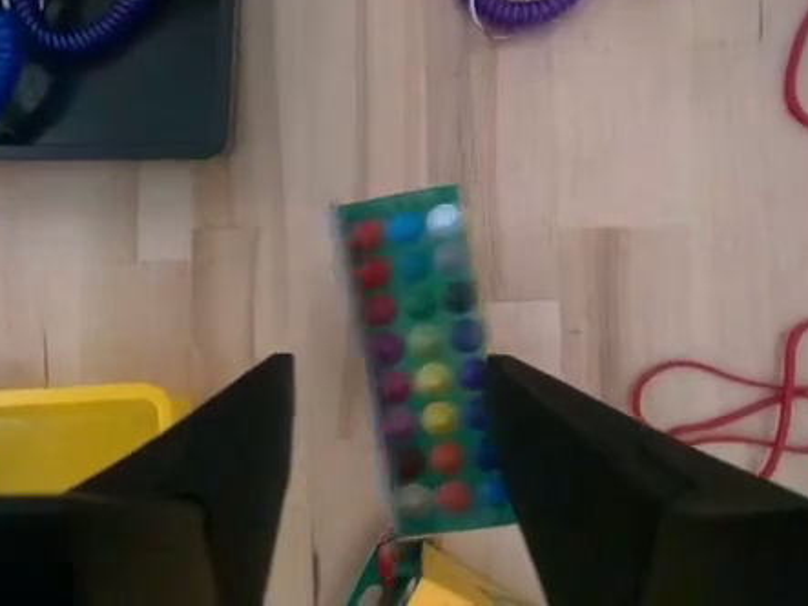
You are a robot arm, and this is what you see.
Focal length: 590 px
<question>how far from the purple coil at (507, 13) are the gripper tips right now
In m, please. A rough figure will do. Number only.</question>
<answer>0.17</answer>
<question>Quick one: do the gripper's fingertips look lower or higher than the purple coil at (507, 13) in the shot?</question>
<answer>lower</answer>
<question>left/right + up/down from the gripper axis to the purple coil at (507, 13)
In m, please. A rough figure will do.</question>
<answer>0.05 to the right, then 0.07 up</answer>
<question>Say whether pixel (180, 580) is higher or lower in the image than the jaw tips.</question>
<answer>lower</answer>
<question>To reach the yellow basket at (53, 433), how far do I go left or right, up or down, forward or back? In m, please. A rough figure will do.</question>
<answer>0.12 to the left, then 0.08 down, then 0.10 forward</answer>
